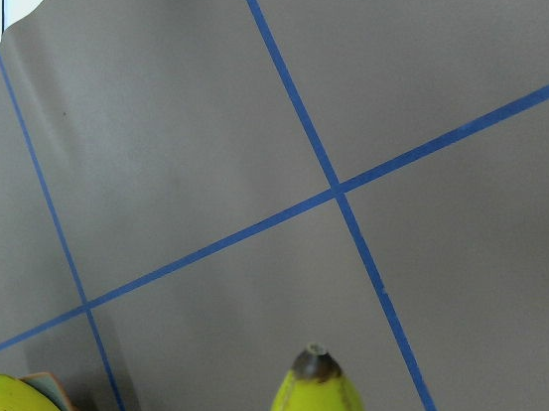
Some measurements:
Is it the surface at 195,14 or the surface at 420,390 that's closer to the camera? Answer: surface at 420,390
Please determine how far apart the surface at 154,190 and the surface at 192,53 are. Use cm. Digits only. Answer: 16.5
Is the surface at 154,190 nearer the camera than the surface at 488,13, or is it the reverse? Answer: surface at 488,13
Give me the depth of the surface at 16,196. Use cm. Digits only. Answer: 67.5
